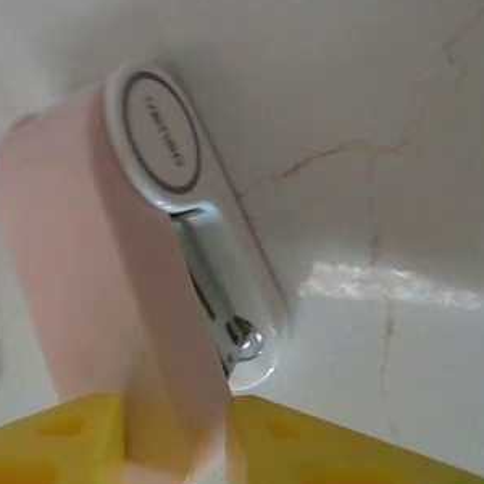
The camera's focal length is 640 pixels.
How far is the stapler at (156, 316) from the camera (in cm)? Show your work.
True span ~ 5.8 cm
Endpoints: (59, 107), (220, 454)
Span in the image = sqrt((220 - 59)**2 + (454 - 107)**2) = 383 px
Depth = focal length * true span / span in the image = 640 * 5.8 / 383 = 9.7 cm
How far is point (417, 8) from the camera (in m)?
0.09
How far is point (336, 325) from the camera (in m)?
0.12
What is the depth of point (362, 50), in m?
0.10
